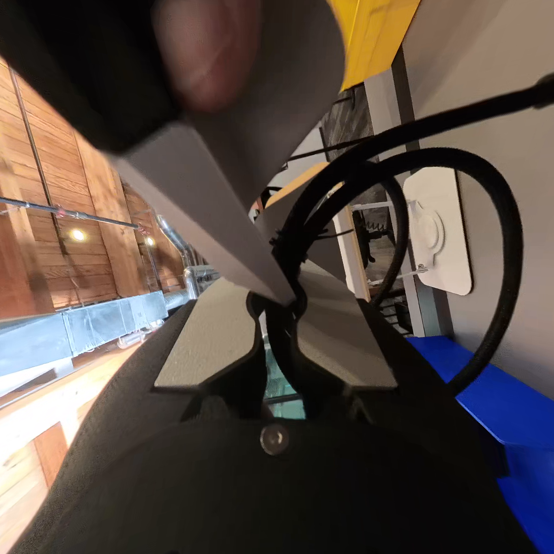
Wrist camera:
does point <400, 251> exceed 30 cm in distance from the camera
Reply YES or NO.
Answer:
NO
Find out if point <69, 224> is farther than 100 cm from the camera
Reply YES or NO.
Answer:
YES
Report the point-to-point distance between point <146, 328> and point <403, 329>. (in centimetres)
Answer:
287
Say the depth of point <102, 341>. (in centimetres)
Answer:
181
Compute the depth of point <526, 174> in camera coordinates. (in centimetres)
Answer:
25
